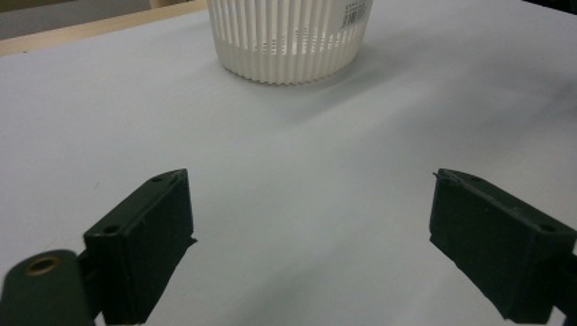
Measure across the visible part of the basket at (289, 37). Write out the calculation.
Real size ≈ 13.0 cm
Edges: (214, 42), (361, 42)
Apparent size = 361 − 214 = 147 px
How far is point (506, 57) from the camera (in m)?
0.33
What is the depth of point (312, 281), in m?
0.15
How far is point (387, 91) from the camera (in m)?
0.27
